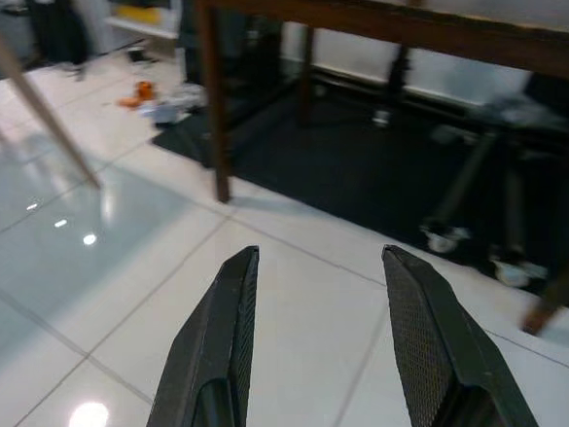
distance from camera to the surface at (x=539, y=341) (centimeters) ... 93.1
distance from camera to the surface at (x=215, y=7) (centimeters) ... 88.8
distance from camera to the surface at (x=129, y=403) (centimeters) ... 80.3
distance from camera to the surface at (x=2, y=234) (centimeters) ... 111.7
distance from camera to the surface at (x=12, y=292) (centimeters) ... 97.9
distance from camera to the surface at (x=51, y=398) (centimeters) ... 80.5
